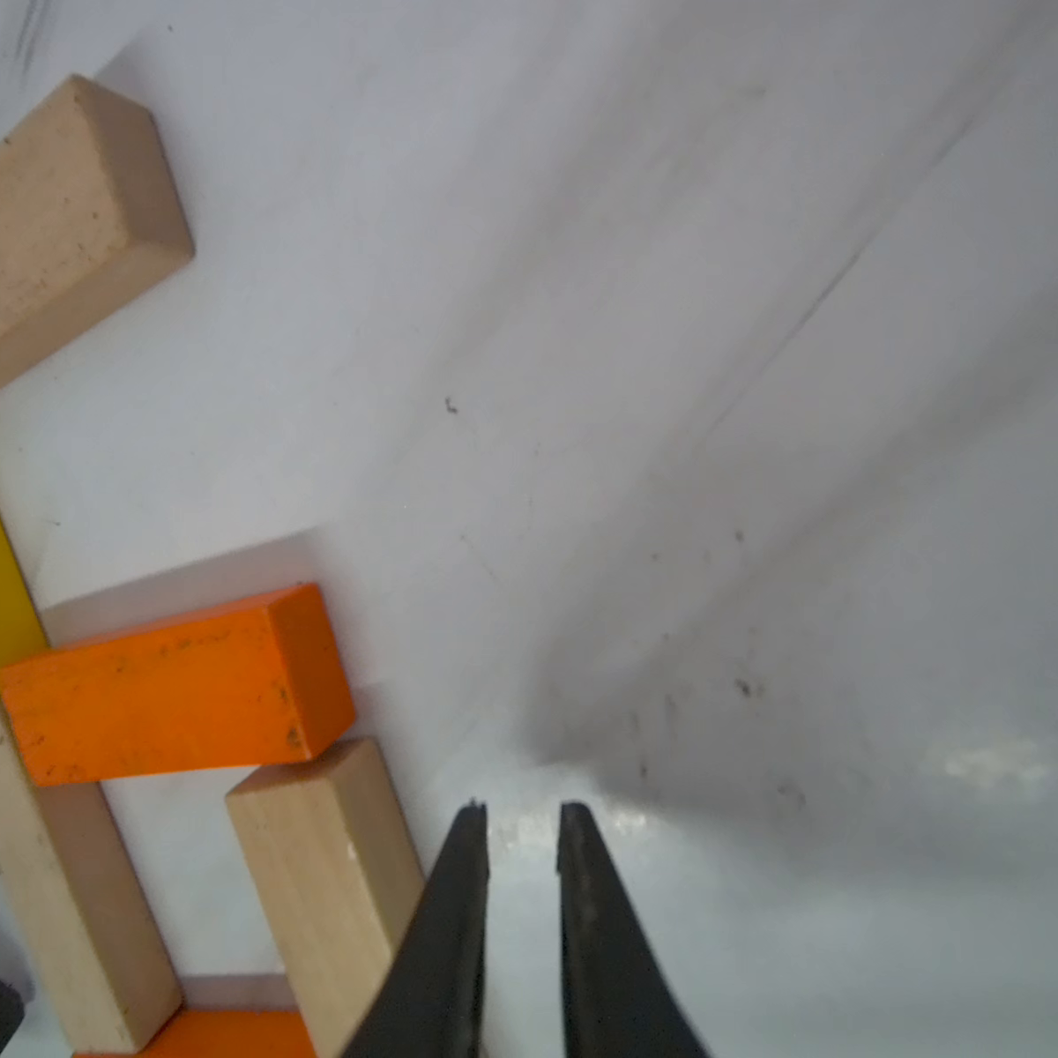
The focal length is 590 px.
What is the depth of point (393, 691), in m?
0.12
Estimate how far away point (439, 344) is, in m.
0.10
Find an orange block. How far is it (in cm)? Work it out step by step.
Position in the image: (211, 689)
Edge pixels: (156, 622), (195, 769)
Size in pixels = sqrt((195 - 156)^2 + (769 - 622)^2) = 152 px
Actual size: about 2.9 cm
Depth = focal length * actual size / size in pixels = 590 * 2.9 / 152 = 11.3 cm
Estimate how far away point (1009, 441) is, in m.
0.08
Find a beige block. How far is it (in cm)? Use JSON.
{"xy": [57, 233], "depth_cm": 10.8}
